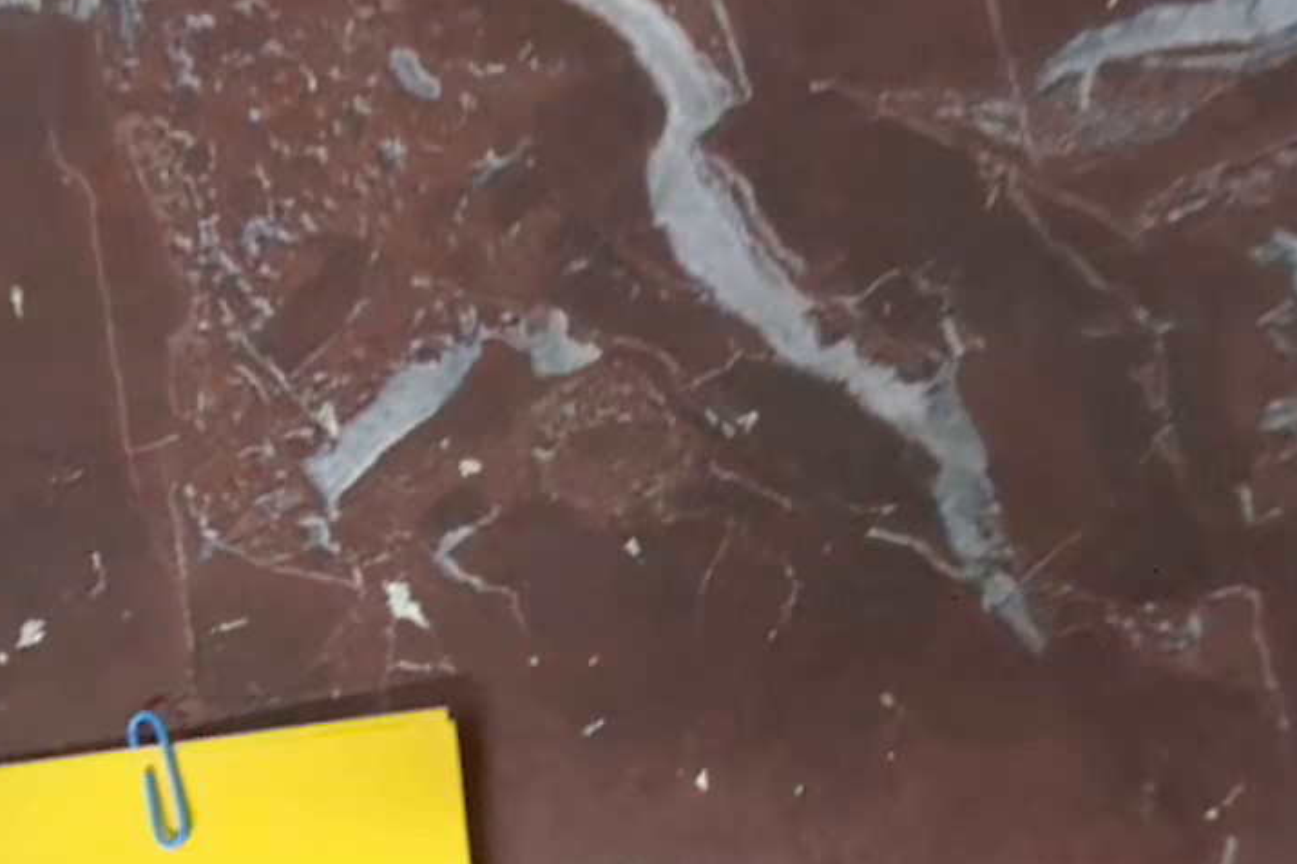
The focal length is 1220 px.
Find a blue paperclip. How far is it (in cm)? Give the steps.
Pixel: (145, 718)
Edge pixels: (143, 713), (179, 847)
Size in the image = √((179 - 143)² + (847 - 713)²) = 139 px
Actual size ≈ 2.1 cm
Depth = focal length × actual size / size in the image = 1220 × 2.1 / 139 = 18.4 cm
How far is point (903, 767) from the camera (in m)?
0.172
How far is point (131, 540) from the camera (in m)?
0.196
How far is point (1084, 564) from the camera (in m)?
0.168
